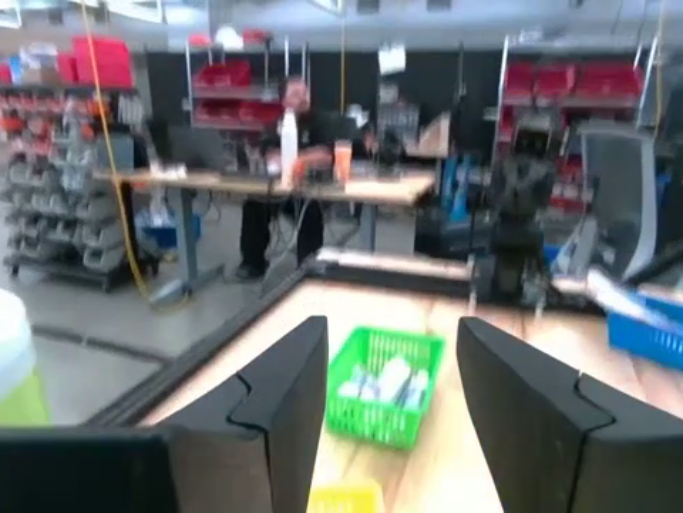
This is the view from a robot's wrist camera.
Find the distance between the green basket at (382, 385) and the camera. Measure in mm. 503 mm.
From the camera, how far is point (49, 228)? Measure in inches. Around 120.3 in.
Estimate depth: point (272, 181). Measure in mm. 2389 mm, roughly.
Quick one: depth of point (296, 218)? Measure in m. Roughly 2.773 m.
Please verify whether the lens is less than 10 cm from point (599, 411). Yes
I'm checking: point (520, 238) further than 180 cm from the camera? No
